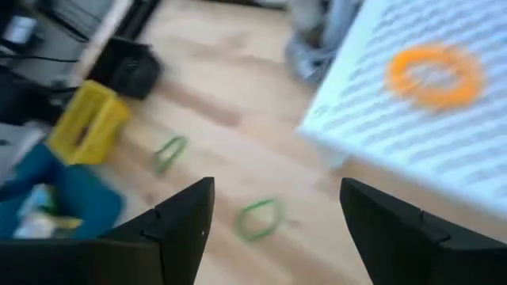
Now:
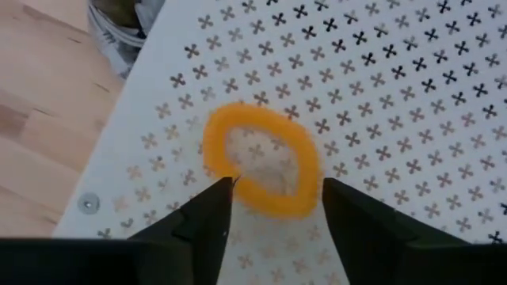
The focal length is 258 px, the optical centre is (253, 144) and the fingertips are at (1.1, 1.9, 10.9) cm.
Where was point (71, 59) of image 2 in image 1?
[271, 80]
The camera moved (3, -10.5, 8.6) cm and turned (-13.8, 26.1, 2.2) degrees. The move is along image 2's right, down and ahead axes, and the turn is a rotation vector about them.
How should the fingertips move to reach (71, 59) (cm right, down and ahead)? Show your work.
In image 1: (271, 80)
Lens distortion: small
With the camera's turn undone = (271, 80) rotated by (13.8, -26.1, -2.2) degrees = (139, 0)
Parallax in x = 139 − 71 = 68 px
Pixels from centre = 139 − 253 = -114 px
Depth = (focal length × move right − pixels from centre × move ahead) ÷ parallax = (258 × 3 − (-114) × 8.6) ÷ 68 = (774 − (-980.4)) ÷ 68 = 1754.4 ÷ 68 = 25.8 cm
Right of the camera ≈ -18.5 cm
Down from the camera ≈ -8.5 cm
From the fingertips = (right, down, depth) − fingertips = (-18.5, -8.5, 25.8) − (1.1, 1.9, 10.9) = (-19.6, -10.4, 14.9) cm
Between the fingers? no
